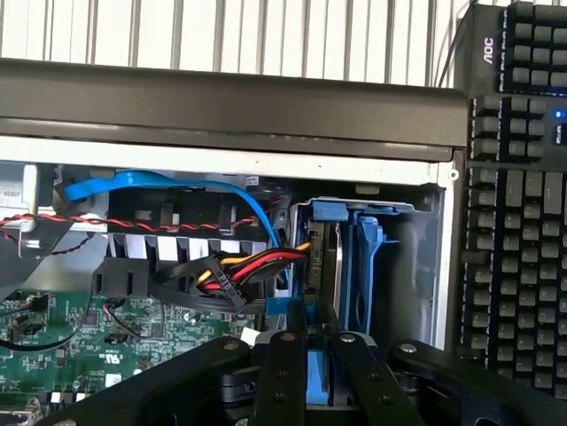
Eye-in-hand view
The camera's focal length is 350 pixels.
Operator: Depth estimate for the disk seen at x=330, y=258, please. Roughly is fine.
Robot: Its depth is about 18 cm.
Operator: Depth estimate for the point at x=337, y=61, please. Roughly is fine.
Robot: Its depth is about 34 cm.
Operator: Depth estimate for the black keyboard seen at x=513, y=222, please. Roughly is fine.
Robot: Its depth is about 30 cm.
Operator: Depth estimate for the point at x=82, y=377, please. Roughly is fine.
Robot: Its depth is about 31 cm.
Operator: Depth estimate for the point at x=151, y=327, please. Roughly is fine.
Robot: Its depth is about 31 cm.
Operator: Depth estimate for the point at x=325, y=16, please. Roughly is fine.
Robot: Its depth is about 34 cm.
